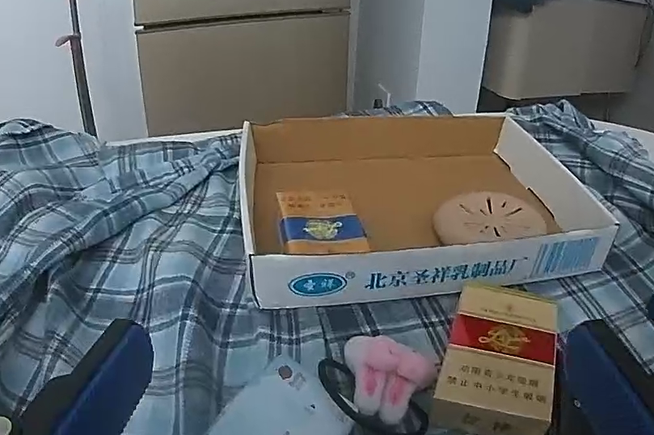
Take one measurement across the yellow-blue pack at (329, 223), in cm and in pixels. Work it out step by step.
Physical size ≈ 5.4 cm
Edge pixels: (278, 223), (361, 223)
Size in pixels = 361 - 278 = 83 px
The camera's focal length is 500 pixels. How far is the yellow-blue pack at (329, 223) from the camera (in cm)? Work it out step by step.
Distance from the camera = focal length × physical size / size in pixels = 500 × 5.4 / 83 = 32.5 cm
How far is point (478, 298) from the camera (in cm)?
26.5
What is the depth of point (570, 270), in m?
0.313
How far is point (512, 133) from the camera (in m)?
0.445
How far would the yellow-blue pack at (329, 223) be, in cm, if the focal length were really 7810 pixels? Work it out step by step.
Distance from the camera = focal length × physical size / size in pixels = 7810 × 5.4 / 83 = 508.1 cm
